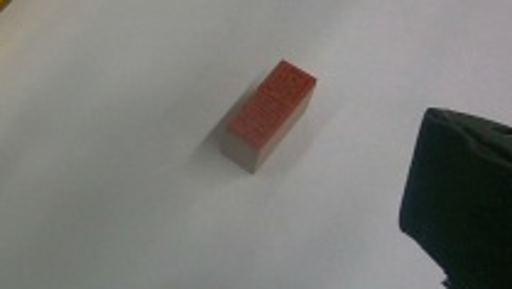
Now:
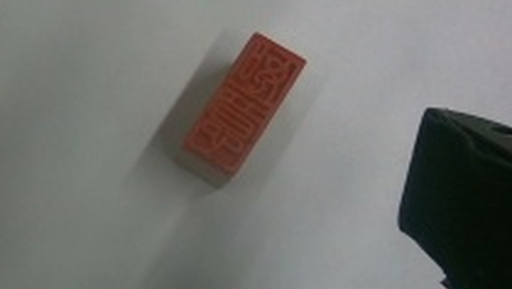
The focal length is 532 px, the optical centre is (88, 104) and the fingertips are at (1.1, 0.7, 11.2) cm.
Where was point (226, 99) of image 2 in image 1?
[259, 98]
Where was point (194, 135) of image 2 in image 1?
[234, 120]
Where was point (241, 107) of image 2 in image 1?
[268, 104]
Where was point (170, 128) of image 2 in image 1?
[218, 127]
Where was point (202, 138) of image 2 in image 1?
[239, 121]
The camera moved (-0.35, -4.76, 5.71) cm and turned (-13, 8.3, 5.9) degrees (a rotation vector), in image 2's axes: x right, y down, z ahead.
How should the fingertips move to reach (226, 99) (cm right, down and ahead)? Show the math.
In image 1: (259, 98)
Lens distortion: small
Corrected for the turn = (259, 98) rotated by (13, -8.3, -5.9) degrees = (173, -37)
Disparity in y = -37 - 99 = -136 px
Pixels from centre = -37 - 104 = -141 px
Depth = (focal length * move down - pixels from centre * move ahead) / disparity = (532 * (-4.76) - (-141) * 5.71) / (-136) = (-2532.32 - (-805.11)) / (-136) = -1727.21 / (-136) = 12.7 cm
Right of the camera = (x - centre x) * depth / focal length = (226 - 88) * 12.7 / 532 = 3.3 cm
Down from the camera = (y - centre y) * depth / focal length = (99 - 104) * 12.7 / 532 = -0.1 cm
From the fingertips = (right, down, depth) - fingertips = (3.3, -0.1, 12.7) - (1.1, 0.7, 11.2) = (2.2, -0.8, 1.5) cm
Between the fingers? no
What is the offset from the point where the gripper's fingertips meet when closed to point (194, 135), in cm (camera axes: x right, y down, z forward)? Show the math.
In image 1: (234, 120)
Lens distortion: small
Corrected for the turn = (234, 120) rotated by (13, -8.3, -5.9) degrees = (150, -12)
Disparity in y = -12 - 135 = -147 px
Pixels from centre = -12 - 104 = -116 px
Depth = (focal length * move down - pixels from centre * move ahead) / disparity = (532 * (-4.76) - (-116) * 5.71) / (-147) = (-2532.32 - (-662.36)) / (-147) = -1869.96 / (-147) = 12.7 cm
Right of the camera = (x - centre x) * depth / focal length = (194 - 88) * 12.7 / 532 = 2.5 cm
Down from the camera = (y - centre y) * depth / focal length = (135 - 104) * 12.7 / 532 = 0.7 cm
From the fingertips = (right, down, depth) - fingertips = (2.5, 0.7, 12.7) - (1.1, 0.7, 11.2) = (1.4, 0.0, 1.5) cm
Between the fingers? maybe
